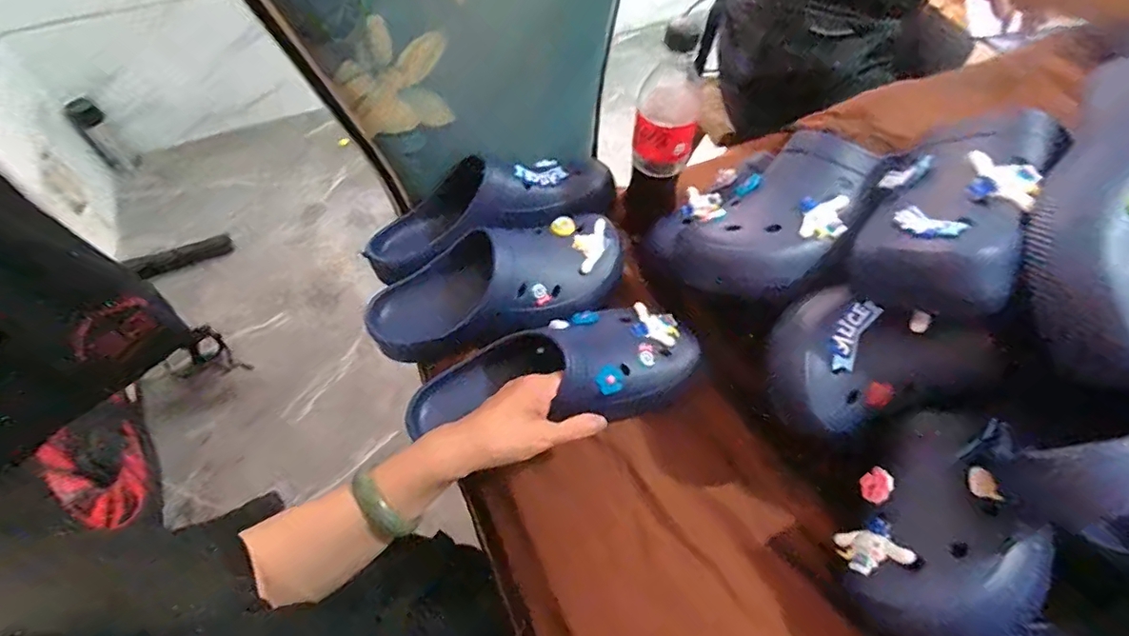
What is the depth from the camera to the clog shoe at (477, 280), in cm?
55.3
